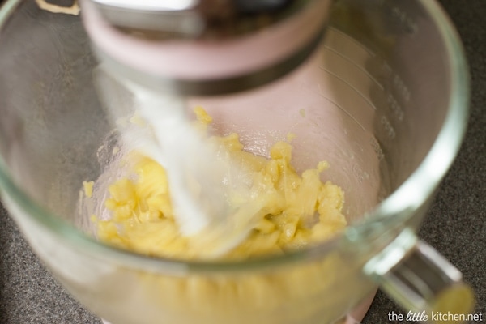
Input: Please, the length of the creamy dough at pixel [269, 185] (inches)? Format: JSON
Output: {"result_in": 5.5}
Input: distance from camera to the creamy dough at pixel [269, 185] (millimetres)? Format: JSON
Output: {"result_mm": 502}
